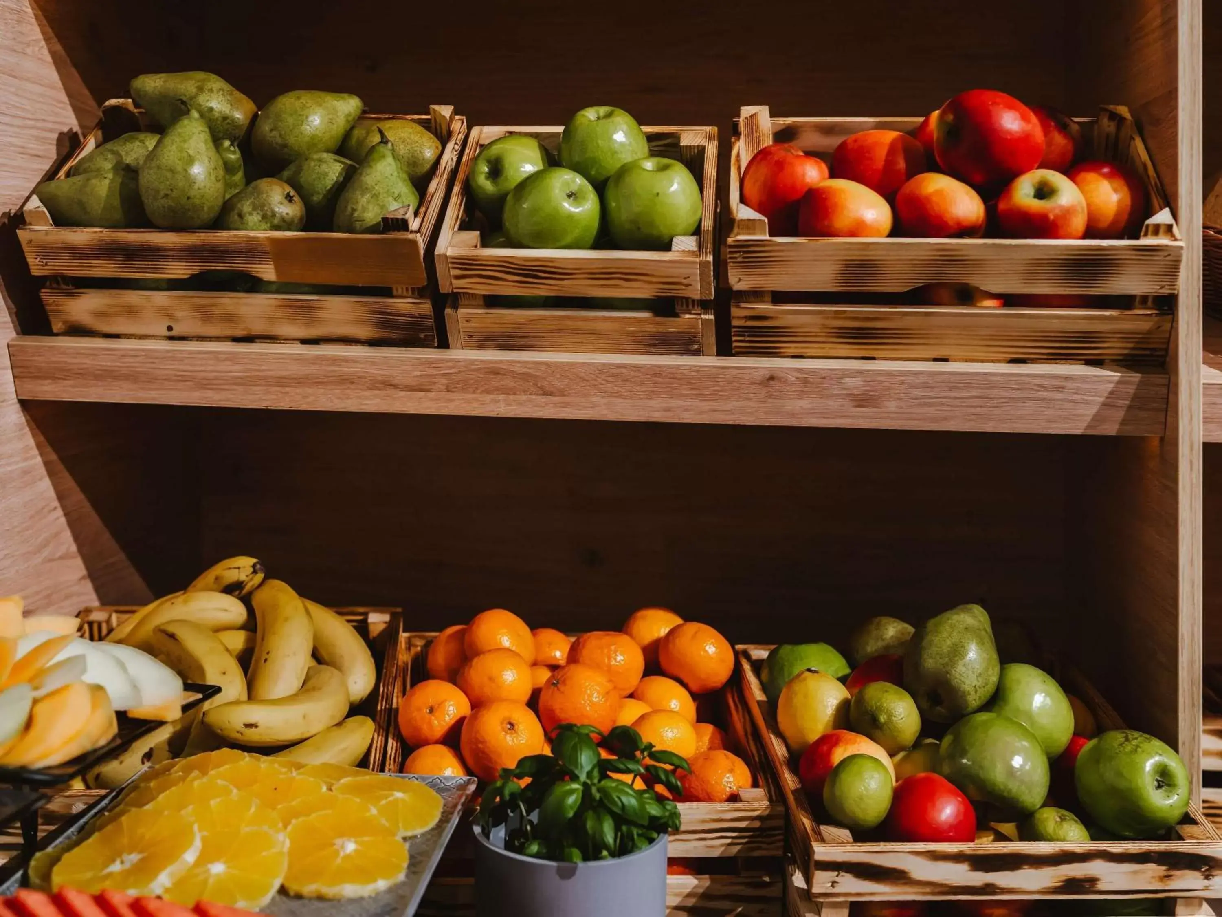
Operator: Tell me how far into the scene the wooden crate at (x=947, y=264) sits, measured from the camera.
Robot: 1.22 meters
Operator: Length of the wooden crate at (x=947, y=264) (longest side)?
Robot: 0.35 meters
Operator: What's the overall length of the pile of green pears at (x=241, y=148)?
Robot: 0.33 meters
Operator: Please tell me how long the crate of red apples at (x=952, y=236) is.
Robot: 0.35 meters
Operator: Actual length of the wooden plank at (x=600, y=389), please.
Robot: 0.91 meters
